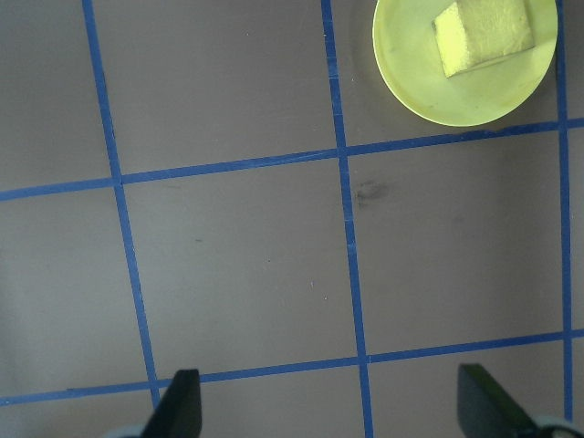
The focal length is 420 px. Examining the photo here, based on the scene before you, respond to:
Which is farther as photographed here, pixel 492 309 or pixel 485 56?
pixel 492 309

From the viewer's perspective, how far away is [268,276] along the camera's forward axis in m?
0.470

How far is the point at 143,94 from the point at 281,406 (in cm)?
38.2

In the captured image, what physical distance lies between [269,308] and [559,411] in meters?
0.370

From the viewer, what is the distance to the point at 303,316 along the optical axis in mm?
478

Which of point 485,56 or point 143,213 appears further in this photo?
point 143,213

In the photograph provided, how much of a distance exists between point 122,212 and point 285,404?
288 mm

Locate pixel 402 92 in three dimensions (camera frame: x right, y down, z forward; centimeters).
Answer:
(11.0, -13.0, 43.4)

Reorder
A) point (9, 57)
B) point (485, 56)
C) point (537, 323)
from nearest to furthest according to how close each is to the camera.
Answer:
point (485, 56)
point (9, 57)
point (537, 323)

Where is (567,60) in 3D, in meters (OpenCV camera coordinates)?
(0.283, -0.164, 0.436)

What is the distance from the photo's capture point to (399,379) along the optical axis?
49.2 centimetres

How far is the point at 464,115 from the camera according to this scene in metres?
0.435

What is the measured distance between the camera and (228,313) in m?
0.477

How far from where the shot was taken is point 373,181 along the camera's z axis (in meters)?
0.454

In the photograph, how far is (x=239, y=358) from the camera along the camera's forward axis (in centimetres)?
48.6

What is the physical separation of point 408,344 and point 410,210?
6.14 inches

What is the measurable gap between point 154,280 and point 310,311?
0.584ft

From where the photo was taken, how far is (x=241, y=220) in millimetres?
460

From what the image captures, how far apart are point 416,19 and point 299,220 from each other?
0.238 meters

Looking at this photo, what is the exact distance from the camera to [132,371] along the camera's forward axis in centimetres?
48.8

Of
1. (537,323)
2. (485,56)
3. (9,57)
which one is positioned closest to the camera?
(485,56)

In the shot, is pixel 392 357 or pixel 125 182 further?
pixel 392 357

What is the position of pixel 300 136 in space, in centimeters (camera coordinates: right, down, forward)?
(0.5, -8.7, 44.6)
